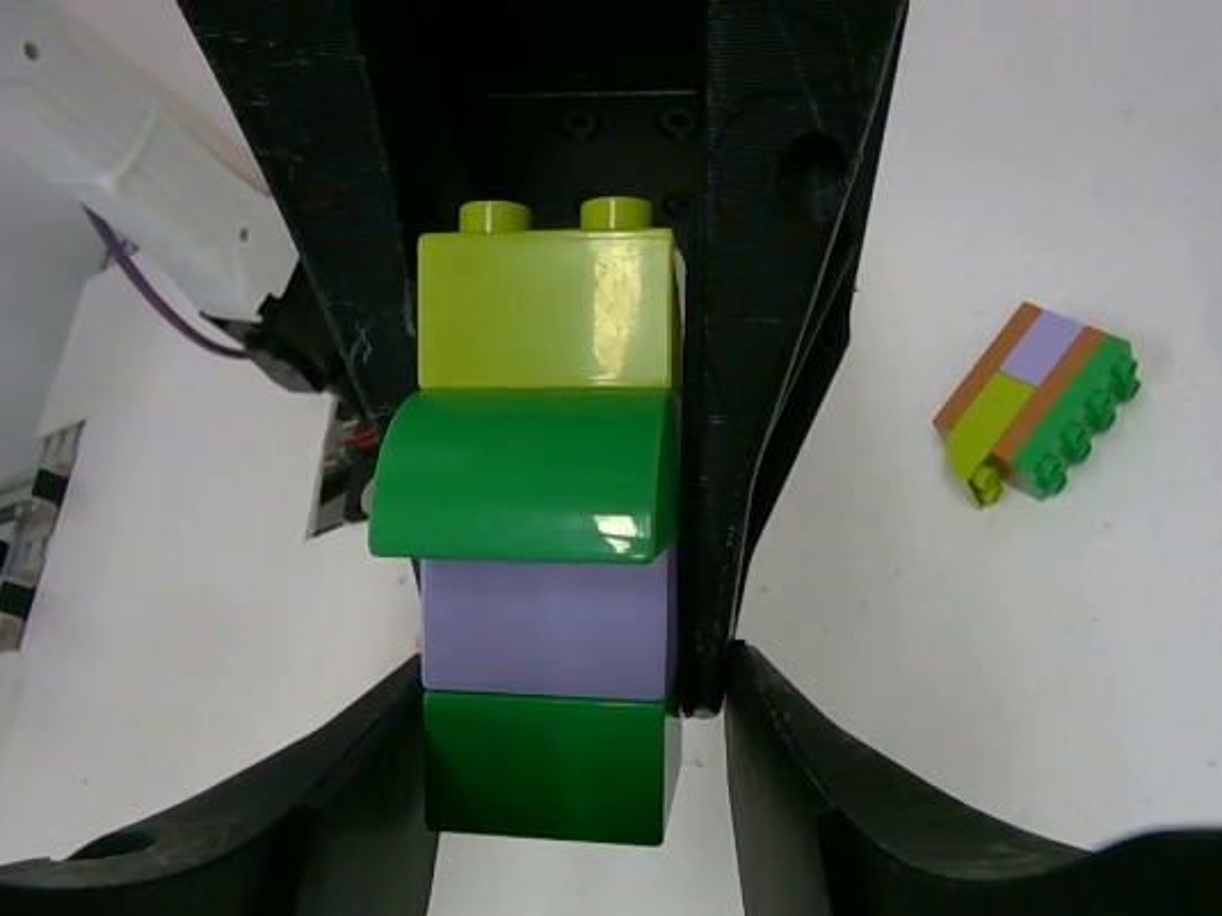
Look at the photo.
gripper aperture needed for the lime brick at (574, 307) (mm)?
about 18 mm
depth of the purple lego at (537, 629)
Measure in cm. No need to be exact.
about 11 cm
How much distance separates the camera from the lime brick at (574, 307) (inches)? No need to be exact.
about 4 in
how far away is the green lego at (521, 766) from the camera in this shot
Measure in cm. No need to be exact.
about 12 cm
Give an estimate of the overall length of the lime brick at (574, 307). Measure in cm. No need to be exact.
about 3 cm
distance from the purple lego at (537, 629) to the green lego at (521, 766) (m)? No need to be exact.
about 0.02 m
